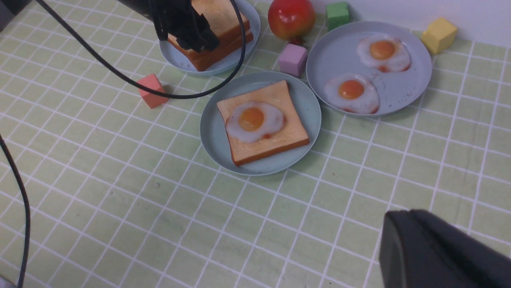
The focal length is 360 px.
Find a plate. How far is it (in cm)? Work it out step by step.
Pixel: (252, 81)
Edges: (200, 123), (320, 123)
Size in pixels = 320 - 200 = 120 px
Real size ≈ 18.7 cm
Depth = focal length × real size / size in pixels = 360 × 18.7 / 120 = 56.1 cm
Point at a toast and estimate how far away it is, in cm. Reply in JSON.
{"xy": [290, 138], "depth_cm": 52.4}
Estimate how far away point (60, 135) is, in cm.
63.6
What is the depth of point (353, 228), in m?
0.47
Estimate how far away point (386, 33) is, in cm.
59.7
